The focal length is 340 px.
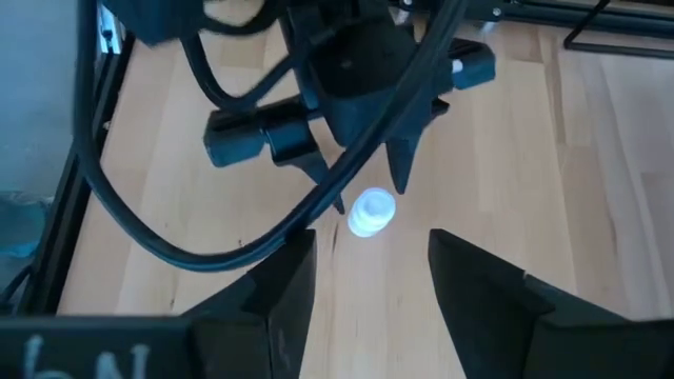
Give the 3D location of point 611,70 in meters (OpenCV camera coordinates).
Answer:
(0.340, -0.144, 0.409)

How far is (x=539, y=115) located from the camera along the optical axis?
38.2 cm

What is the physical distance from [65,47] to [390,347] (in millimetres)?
1611

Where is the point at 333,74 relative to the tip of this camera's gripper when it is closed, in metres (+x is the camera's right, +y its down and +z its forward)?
(-0.011, -0.068, 0.039)

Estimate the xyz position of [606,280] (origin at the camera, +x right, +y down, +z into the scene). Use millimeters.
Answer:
(268, 93, 329)

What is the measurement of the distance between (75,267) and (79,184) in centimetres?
7.7

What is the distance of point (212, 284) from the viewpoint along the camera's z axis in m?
0.300

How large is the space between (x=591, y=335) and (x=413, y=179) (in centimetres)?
30.6

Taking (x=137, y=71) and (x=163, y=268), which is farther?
(x=137, y=71)

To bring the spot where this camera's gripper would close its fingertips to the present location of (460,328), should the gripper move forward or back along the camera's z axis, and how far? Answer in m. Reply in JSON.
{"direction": "back", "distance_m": 0.028}

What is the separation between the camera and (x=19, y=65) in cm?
123.7

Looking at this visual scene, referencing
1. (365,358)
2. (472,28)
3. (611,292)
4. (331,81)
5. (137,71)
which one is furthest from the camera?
(472,28)

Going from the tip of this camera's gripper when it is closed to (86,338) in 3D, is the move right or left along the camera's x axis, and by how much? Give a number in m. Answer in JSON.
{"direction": "left", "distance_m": 0.035}

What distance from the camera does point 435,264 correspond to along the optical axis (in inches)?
3.77

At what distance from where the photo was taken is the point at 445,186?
34.7 cm

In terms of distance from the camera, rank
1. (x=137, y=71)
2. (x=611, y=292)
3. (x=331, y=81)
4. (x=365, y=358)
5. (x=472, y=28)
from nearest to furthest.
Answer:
(x=331, y=81) < (x=365, y=358) < (x=611, y=292) < (x=137, y=71) < (x=472, y=28)

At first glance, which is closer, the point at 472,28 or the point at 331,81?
the point at 331,81

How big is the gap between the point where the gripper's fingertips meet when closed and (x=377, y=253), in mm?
218

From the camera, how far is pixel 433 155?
0.357 m

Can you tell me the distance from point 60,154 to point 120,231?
113.6 cm

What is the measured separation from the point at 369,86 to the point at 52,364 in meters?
0.128

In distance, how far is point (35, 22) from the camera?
130.1 centimetres

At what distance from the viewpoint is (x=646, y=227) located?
349mm

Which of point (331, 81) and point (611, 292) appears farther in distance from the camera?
point (611, 292)

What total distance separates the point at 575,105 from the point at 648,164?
0.330ft

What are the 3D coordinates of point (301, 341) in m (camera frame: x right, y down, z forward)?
(-0.009, 0.039, 0.085)

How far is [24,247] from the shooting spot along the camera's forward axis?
1034 mm
